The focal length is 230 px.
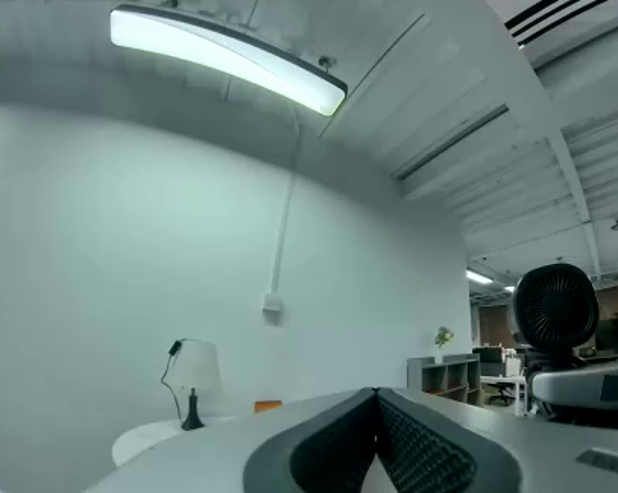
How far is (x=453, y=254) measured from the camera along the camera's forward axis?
80.73 inches

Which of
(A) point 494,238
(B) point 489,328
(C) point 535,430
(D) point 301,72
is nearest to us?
(C) point 535,430

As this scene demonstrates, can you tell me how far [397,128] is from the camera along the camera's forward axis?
1498 millimetres

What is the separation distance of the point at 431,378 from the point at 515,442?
1.90m

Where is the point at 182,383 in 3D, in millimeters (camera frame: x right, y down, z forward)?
(-518, 502, 792)

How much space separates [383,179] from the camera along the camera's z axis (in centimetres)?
190.4

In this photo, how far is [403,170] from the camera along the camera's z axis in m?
1.87

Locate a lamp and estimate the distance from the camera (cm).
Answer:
[189, 376], 80.8 cm

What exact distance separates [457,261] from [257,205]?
1998 mm

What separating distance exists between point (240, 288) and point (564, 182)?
115.02 inches

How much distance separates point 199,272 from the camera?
3.772ft

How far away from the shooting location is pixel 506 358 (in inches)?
103.03

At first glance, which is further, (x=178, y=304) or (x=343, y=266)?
(x=343, y=266)

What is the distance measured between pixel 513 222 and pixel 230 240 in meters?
3.11

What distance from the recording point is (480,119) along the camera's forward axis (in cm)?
119.9

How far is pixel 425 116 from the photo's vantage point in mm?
1334

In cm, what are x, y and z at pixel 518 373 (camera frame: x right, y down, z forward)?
(347.5, 218.3, 244.5)

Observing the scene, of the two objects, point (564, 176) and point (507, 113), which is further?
point (564, 176)
